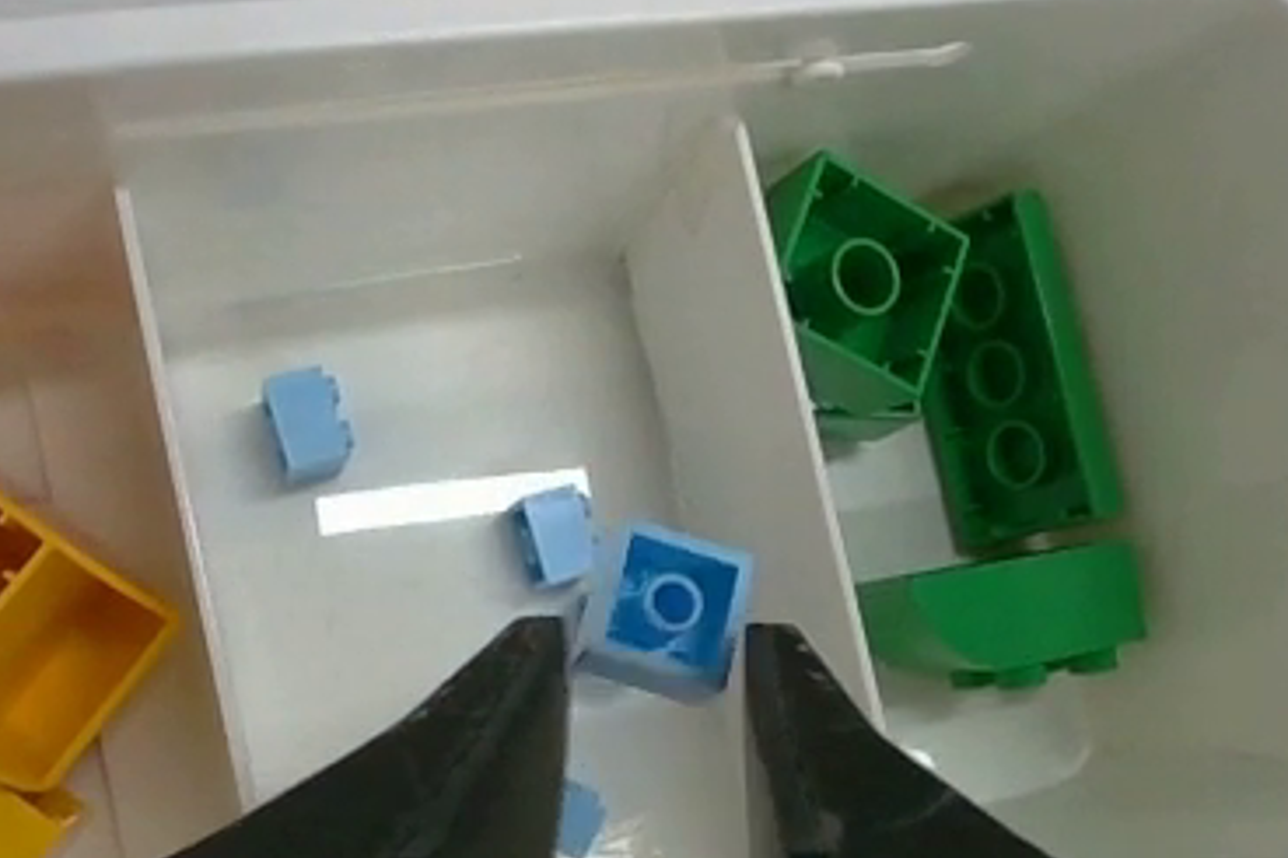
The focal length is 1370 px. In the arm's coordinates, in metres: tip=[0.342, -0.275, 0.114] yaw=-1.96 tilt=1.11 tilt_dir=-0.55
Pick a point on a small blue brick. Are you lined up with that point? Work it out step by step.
Small blue brick: pixel (589, 824)
Where the gripper would land if lowered vertically: (666, 653)
Offset right in the image ≈ 0.011 m (as if seen from straight overhead; perspective puts the point's pixel left of the landing spot)
Offset up in the image ≈ -0.021 m
Image right, in the arm's axes = (cos(yaw), sin(yaw)) = (cos(-1.96), sin(-1.96)) = (-0.379, -0.925)
Image up, in the arm's axes = (-sin(yaw), cos(yaw)) = (0.925, -0.379)
Move = offset right × image right + offset up × image up = 0.011 × (-0.379, -0.925) + (-0.021) × (0.925, -0.379) = (-0.024, -0.002) m
Goal = tip + move = (0.342, -0.275) + (-0.024, -0.002) = (0.318, -0.277) m
Length of the move = √((-0.024)² + (-0.002)²) = 0.024 m
Lined up (within 0.02 m)? 0.024 ≥ 0.02, so no
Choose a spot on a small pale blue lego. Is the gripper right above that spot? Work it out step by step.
Small pale blue lego: pixel (302, 397)
Where the gripper would land if lowered vertically: (666, 653)
Offset right in the image ≈ -0.039 m
Offset up in the image ≈ 0.048 m
Image right, in the arm's axes = (cos(yaw), sin(yaw)) = (cos(-1.96), sin(-1.96)) = (-0.379, -0.925)
Image up, in the arm's axes = (-sin(yaw), cos(yaw)) = (0.925, -0.379)
Move = offset right × image right + offset up × image up = -0.039 × (-0.379, -0.925) + 0.048 × (0.925, -0.379) = (0.059, 0.018) m
Goal = tip + move = (0.342, -0.275) + (0.059, 0.018) = (0.401, -0.257) m
Length of the move = √(0.059² + 0.018²) = 0.062 m
Lined up (within 0.02 m)? 0.062 ≥ 0.02, so no
